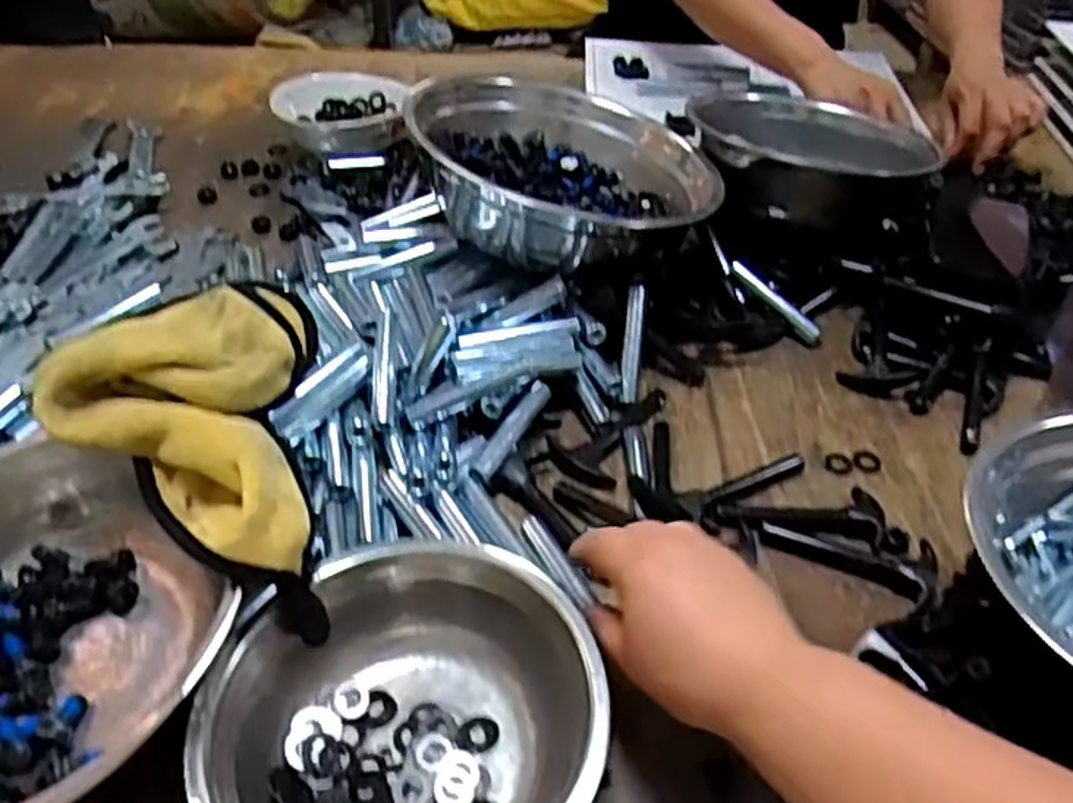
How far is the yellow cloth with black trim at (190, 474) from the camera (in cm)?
51.6
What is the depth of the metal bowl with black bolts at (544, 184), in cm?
73.6
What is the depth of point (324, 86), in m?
0.898
